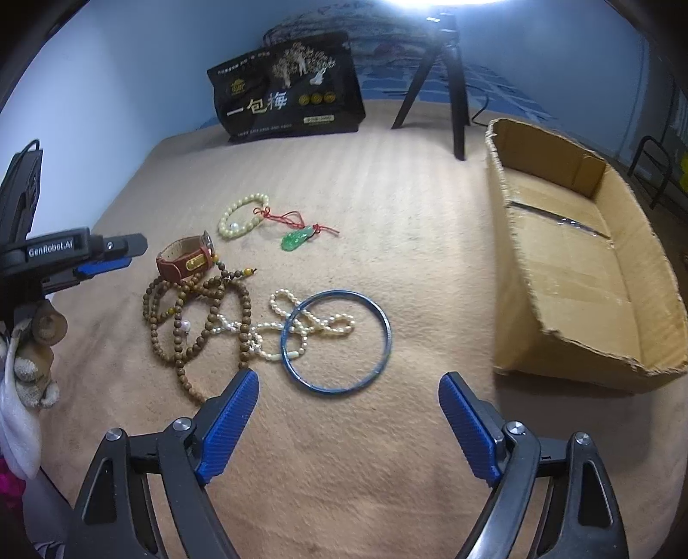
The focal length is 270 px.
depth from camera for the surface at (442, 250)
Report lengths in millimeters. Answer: 194 mm
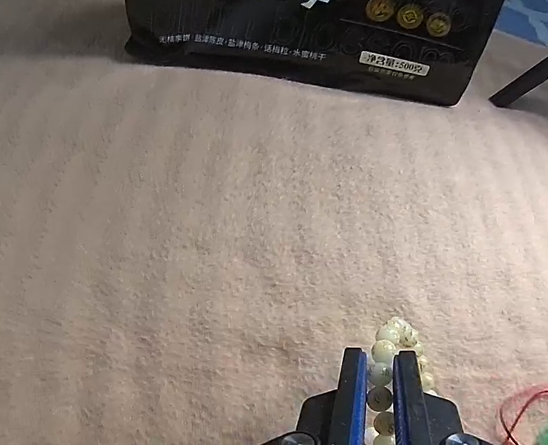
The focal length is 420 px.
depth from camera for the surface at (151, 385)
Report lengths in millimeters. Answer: 148 mm
